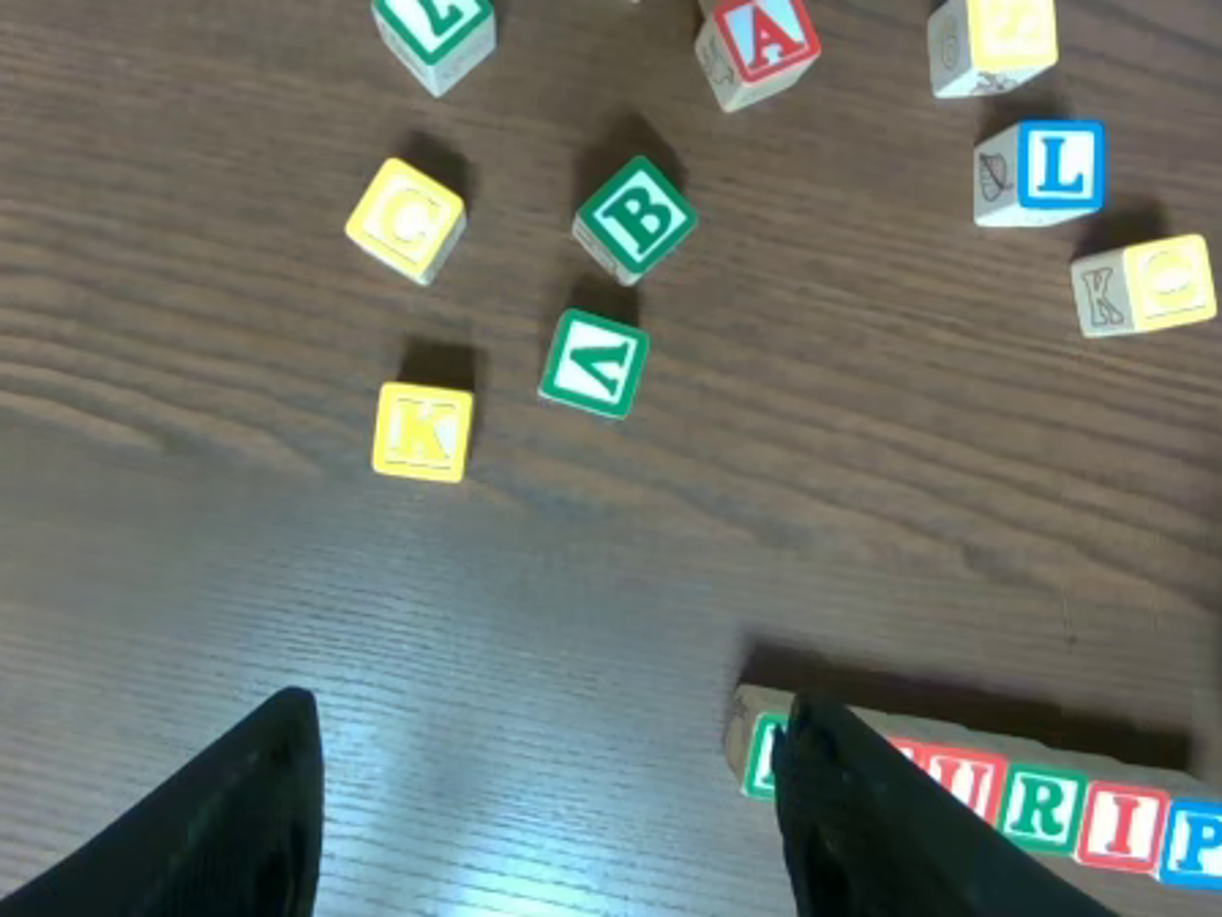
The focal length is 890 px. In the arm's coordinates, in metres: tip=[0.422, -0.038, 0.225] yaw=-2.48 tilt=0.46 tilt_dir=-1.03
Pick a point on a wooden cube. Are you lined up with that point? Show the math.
Wooden cube: pixel (994, 25)
Spot straight below the gripper: (503, 516)
Error right in the image ≈ 0.164 m
Error up in the image ≈ 0.169 m
Image right, in the arm's axes = (cos(yaw), sin(yaw)) = (cos(-2.48), sin(-2.48)) = (-0.789, -0.614)
Image up, in the arm's axes = (-sin(yaw), cos(yaw)) = (0.614, -0.789)
Move = error right × image right + error up × image up = 0.164 × (-0.789, -0.614) + 0.169 × (0.614, -0.789) = (-0.026, -0.234) m
New position = tip + move = (0.422, -0.038) + (-0.026, -0.234) = (0.396, -0.272) m
Distance to move = √((-0.026)² + (-0.234)²) = 0.235 m
Lined up (within 0.02 m)? 0.235 ≥ 0.02, so no
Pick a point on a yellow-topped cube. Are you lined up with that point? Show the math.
Yellow-topped cube: pixel (407, 222)
Spot straight below the gripper: (503, 516)
Error right in the image ≈ -0.032 m
Error up in the image ≈ 0.100 m
Image right, in the arm's axes = (cos(yaw), sin(yaw)) = (cos(-2.48), sin(-2.48)) = (-0.789, -0.614)
Image up, in the arm's axes = (-sin(yaw), cos(yaw)) = (0.614, -0.789)
Move = error right × image right + error up × image up = -0.032 × (-0.789, -0.614) + 0.100 × (0.614, -0.789) = (0.087, -0.059) m
New position = tip + move = (0.422, -0.038) + (0.087, -0.059) = (0.509, -0.097) m
Distance to move = √(0.087² + (-0.059)²) = 0.105 m
Lined up (within 0.02 m)? 0.105 ≥ 0.02, so no
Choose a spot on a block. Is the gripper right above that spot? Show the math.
Block: pixel (432, 6)
Spot straight below the gripper: (503, 516)
Error right in the image ≈ -0.025 m
Error up in the image ≈ 0.170 m
Image right, in the arm's axes = (cos(yaw), sin(yaw)) = (cos(-2.48), sin(-2.48)) = (-0.789, -0.614)
Image up, in the arm's axes = (-sin(yaw), cos(yaw)) = (0.614, -0.789)
Move = error right × image right + error up × image up = -0.025 × (-0.789, -0.614) + 0.170 × (0.614, -0.789) = (0.124, -0.119) m
New position = tip + move = (0.422, -0.038) + (0.124, -0.119) = (0.546, -0.157) m
Distance to move = √(0.124² + (-0.119)²) = 0.172 m
Lined up (within 0.02 m)? 0.172 ≥ 0.02, so no
